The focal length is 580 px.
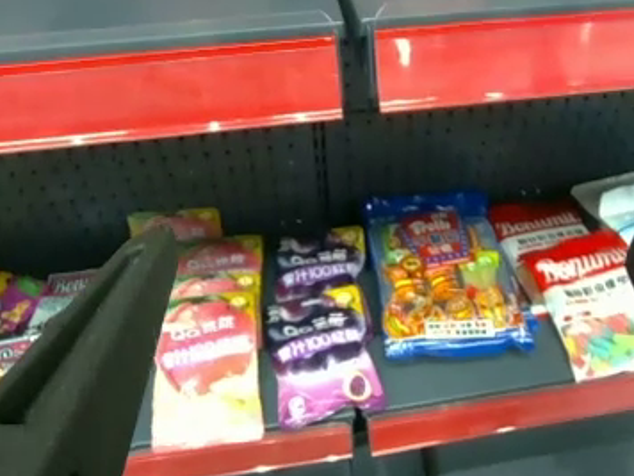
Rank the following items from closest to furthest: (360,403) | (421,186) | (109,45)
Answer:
(109,45) → (360,403) → (421,186)

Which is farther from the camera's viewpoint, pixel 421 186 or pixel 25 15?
pixel 421 186

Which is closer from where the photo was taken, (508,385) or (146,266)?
(146,266)

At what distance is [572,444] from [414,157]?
1.967 ft

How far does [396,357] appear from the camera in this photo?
0.61 m

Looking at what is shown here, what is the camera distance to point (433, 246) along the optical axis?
69.4 centimetres

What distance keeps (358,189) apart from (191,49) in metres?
0.49

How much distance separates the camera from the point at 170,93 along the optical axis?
288mm

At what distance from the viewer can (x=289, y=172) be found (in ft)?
2.39

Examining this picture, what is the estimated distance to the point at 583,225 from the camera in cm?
71.6

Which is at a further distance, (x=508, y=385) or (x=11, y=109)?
(x=508, y=385)

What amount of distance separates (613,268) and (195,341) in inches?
18.82

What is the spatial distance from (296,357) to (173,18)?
0.41 m

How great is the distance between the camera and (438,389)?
1.954 feet

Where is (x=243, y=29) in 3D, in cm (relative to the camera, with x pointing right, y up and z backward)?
(-3.3, 9.7, -28.2)

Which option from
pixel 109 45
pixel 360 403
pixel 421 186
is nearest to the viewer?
pixel 109 45

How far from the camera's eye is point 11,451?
73mm

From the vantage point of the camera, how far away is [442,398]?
0.59 m

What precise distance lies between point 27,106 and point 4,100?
1.0cm

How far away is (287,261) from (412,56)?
0.46 m

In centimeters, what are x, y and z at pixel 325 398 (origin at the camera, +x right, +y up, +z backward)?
(1.1, -16.6, -58.5)

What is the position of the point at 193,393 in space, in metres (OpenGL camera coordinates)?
(-0.125, -0.162, -0.599)

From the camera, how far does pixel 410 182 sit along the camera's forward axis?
763mm
